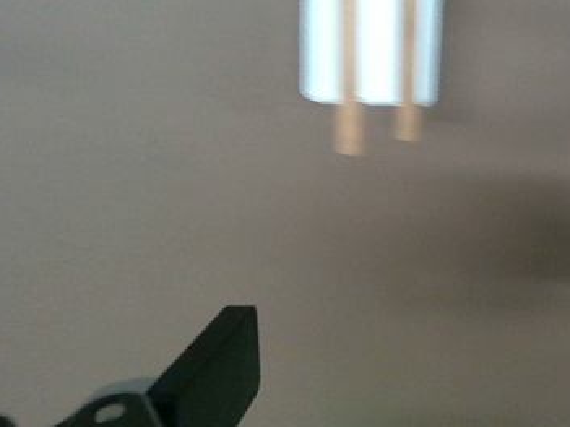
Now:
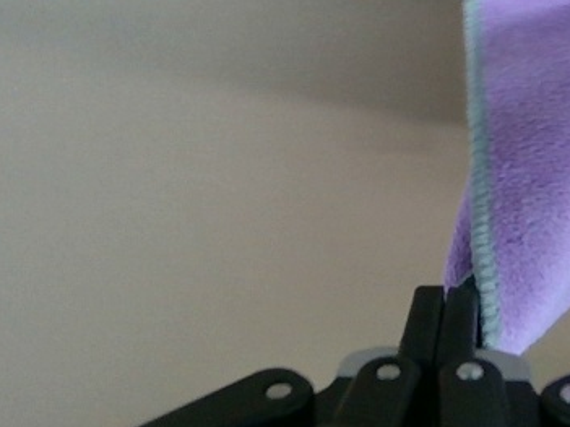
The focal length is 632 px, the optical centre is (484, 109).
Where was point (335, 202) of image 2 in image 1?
[183, 153]
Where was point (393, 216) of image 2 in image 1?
[233, 169]
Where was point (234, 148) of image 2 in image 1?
[100, 99]
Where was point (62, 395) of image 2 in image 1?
out of view
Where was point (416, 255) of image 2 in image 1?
[252, 207]
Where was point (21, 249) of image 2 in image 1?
out of view
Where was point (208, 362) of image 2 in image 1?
[54, 314]
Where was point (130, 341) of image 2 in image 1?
out of view
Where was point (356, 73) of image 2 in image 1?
[206, 40]
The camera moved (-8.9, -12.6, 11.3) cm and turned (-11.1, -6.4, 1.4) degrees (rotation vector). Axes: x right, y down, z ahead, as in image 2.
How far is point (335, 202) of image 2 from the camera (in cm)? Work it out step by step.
In image 1: (183, 153)
Lens distortion: small
With the camera's turn undone = (183, 153) rotated by (11.1, 6.4, -1.4) degrees = (264, 37)
Parallax in y = 37 - 202 = -165 px
Pixels from centre = 37 - 109 = -72 px
Depth = (focal length * move down - pixels from centre * move ahead) / parallax = (632 * (-12.6) - (-72) * 11.3) / (-165) = (-7963.2 - (-813.6)) / (-165) = -7149.6 / (-165) = 43.3 cm
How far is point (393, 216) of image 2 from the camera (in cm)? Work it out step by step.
In image 1: (233, 169)
Lens distortion: small
With the camera's turn undone = (233, 169) rotated by (11.1, 6.4, -1.4) degrees = (312, 51)
Parallax in y = 51 - 216 = -165 px
Pixels from centre = 51 - 109 = -58 px
Depth = (focal length * move down - pixels from centre * move ahead) / parallax = (632 * (-12.6) - (-58) * 11.3) / (-165) = (-7963.2 - (-655.4)) / (-165) = -7307.8 / (-165) = 44.3 cm
